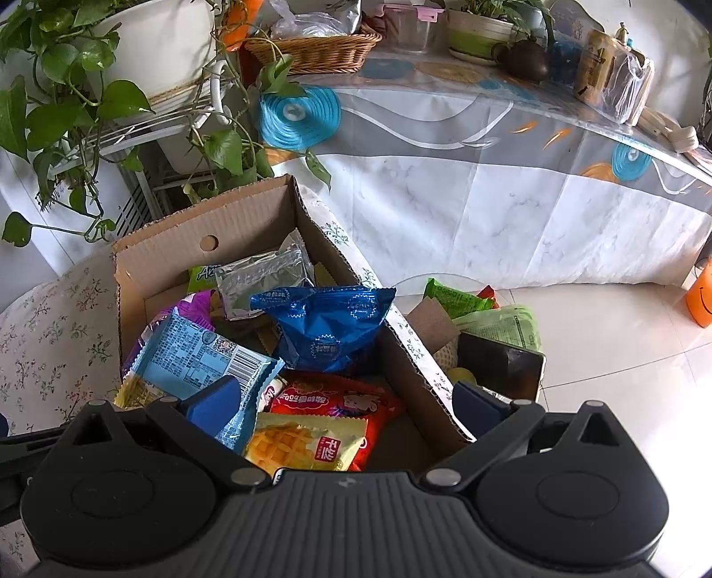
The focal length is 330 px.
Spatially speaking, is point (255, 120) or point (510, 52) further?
point (510, 52)

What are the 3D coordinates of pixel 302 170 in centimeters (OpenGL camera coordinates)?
(-6.1, 18.7, -43.8)

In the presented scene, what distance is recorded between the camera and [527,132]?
0.384 m

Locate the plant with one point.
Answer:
(66, 66)

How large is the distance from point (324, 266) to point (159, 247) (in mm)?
160

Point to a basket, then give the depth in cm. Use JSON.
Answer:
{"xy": [311, 48], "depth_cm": 34.5}

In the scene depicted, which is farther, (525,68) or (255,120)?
(525,68)

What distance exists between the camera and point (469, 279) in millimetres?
604

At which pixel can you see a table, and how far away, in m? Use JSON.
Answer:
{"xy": [489, 147], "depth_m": 0.409}

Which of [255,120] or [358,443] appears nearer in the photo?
[358,443]

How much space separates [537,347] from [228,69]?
554 mm

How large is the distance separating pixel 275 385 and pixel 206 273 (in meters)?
0.154

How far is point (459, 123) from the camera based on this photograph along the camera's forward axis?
38.1 centimetres

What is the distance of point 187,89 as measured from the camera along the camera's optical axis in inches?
11.61

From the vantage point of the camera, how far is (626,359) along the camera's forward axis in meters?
0.561

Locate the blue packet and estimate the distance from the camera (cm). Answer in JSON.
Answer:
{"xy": [329, 329], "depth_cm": 20.6}

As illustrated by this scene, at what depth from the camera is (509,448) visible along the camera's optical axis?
0.064m

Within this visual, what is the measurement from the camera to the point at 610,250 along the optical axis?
1.908ft

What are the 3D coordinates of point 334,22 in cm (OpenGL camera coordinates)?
(-1.7, 42.4, -36.6)

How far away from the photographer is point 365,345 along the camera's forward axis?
0.217 meters

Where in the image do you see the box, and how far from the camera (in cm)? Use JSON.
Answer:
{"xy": [177, 248], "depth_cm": 29.1}

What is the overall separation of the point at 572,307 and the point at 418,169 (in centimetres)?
51.6
